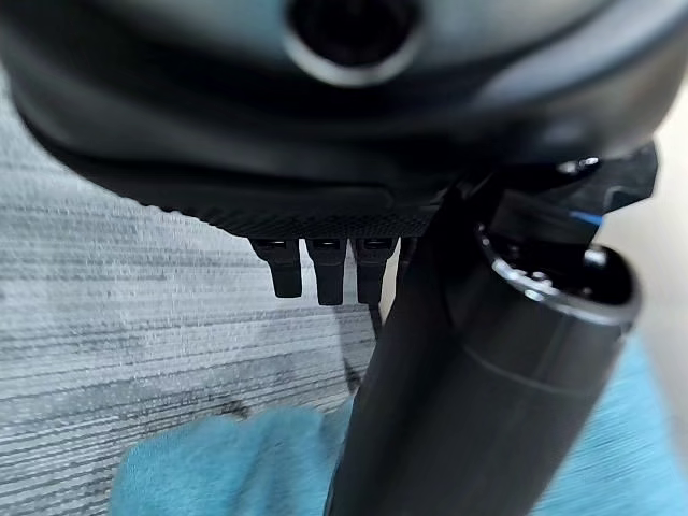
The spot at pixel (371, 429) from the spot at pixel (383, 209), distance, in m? 0.050 m
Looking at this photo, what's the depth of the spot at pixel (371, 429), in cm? Somewhere near 7.5 cm.
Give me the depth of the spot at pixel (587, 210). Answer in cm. The spot at pixel (587, 210) sits about 5.5 cm away.
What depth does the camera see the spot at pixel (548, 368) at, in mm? Around 51 mm.
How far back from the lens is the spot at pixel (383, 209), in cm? Looks like 7.1 cm.
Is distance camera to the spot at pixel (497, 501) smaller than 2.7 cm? no
